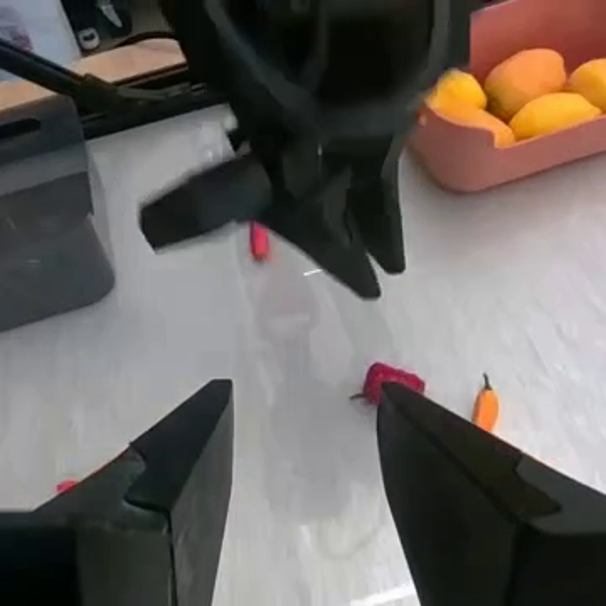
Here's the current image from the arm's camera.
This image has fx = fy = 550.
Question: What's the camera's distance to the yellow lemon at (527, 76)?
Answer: ~45.1 cm

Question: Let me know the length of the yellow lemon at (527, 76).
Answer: ~6.7 cm

